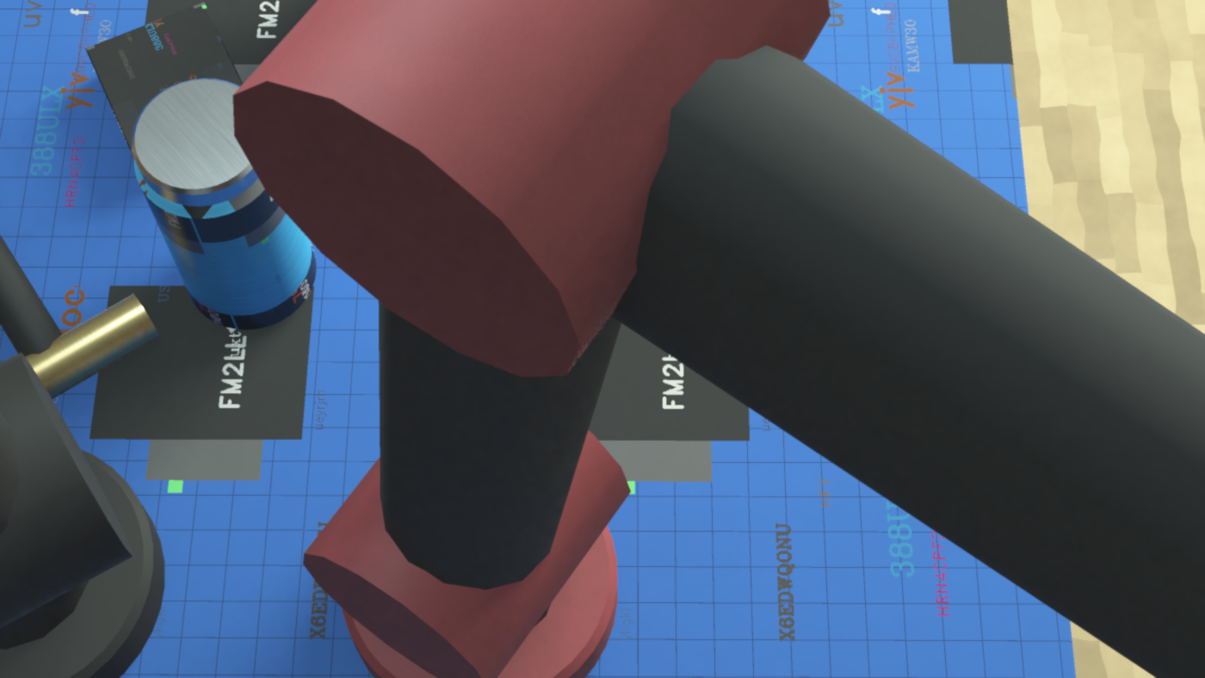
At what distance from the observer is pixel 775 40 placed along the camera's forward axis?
472 mm

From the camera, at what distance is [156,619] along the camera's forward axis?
966mm

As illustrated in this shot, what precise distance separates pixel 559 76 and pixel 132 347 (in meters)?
0.640

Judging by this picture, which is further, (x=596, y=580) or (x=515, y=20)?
(x=596, y=580)

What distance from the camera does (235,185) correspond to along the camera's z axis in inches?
35.95

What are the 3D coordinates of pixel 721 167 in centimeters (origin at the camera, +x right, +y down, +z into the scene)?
(2.8, -4.0, 44.9)

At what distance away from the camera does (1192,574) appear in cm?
46.1

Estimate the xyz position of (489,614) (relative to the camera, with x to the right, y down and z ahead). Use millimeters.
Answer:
(-49, 120, 833)

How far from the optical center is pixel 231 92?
93.1cm

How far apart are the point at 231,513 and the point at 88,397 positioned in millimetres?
106

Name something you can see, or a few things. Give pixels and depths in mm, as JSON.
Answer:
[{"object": "jar", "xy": [219, 210], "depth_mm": 923}]

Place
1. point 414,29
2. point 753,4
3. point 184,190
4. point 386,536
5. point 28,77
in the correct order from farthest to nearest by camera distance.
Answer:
point 28,77 → point 184,190 → point 386,536 → point 753,4 → point 414,29

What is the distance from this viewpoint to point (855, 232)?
451 mm

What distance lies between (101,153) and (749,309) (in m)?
0.717

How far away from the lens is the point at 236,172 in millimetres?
912

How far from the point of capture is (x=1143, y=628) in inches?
18.69

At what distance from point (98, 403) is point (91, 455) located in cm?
5.5

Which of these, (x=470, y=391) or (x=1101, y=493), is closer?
(x=1101, y=493)
